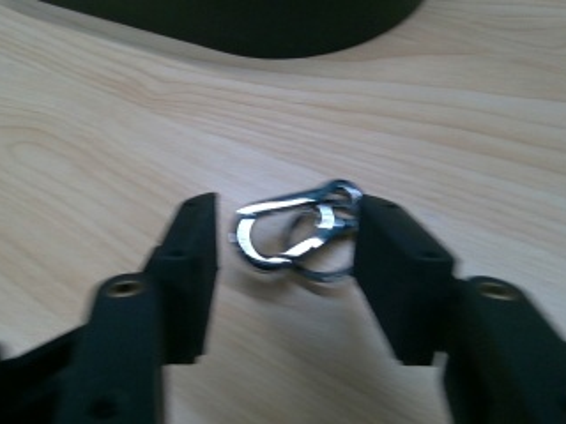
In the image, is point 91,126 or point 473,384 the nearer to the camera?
point 473,384

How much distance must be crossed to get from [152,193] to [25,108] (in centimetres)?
9.3

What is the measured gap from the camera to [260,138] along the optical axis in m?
0.158

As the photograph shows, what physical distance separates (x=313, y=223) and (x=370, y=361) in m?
0.044

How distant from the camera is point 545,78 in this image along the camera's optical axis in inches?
6.39

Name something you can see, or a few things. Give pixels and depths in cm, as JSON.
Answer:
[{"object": "silver carabiner clip", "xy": [298, 234], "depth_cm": 12.8}]

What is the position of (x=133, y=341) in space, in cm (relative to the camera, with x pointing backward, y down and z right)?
(-5.5, 1.9, -2.2)

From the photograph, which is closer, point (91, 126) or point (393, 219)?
point (393, 219)

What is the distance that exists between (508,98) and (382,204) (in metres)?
0.102

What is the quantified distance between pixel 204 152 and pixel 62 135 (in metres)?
0.070

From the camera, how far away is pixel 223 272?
129 millimetres

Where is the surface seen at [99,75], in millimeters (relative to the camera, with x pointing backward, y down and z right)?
(-188, -70, -93)

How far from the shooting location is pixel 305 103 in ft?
0.545

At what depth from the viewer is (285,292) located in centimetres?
12.5

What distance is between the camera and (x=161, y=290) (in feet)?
0.231

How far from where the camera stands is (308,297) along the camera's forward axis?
0.123 m

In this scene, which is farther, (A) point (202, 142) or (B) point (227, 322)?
(A) point (202, 142)

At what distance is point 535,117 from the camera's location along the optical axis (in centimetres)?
15.3
